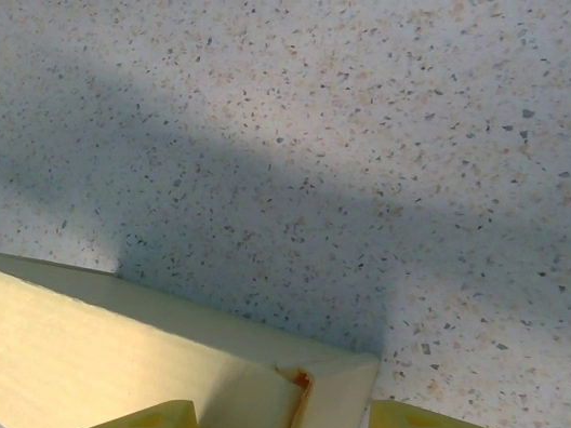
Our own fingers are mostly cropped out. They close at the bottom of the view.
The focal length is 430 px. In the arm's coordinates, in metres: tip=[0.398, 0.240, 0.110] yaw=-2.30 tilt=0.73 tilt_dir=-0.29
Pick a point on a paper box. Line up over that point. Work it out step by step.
Paper box: at (61, 350)
Where the gripper would land: (281, 420)
Offset right in the picture ≈ -0.066 m
Offset up in the picture ≈ 0.016 m
Picture right, in the arm's axes = (cos(yaw), sin(yaw)) = (cos(-2.30), sin(-2.30)) = (-0.666, -0.746)
Picture up, in the arm's axes = (-sin(yaw), cos(yaw)) = (0.746, -0.666)
Move = offset right × picture right + offset up × picture up = -0.066 × (-0.666, -0.746) + 0.016 × (0.746, -0.666) = (0.056, 0.039) m
New position = tip + move = (0.398, 0.240) + (0.056, 0.039) = (0.454, 0.279) m
Length of the move = √(0.056² + 0.039²) = 0.068 m
Lined up to begin with (within 0.02 m)? 0.068 ≥ 0.02, so no
